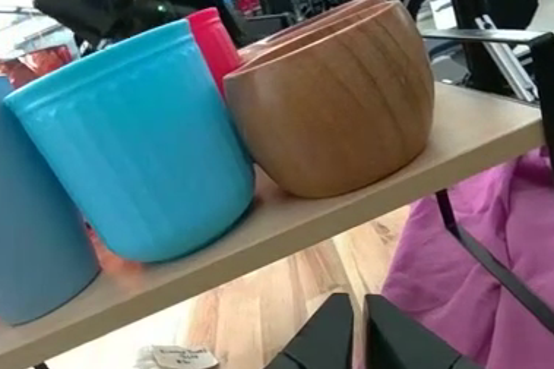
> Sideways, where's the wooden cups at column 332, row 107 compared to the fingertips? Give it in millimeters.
6 mm left.
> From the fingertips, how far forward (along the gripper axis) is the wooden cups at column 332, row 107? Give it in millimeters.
95 mm.
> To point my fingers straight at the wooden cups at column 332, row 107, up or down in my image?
Up.
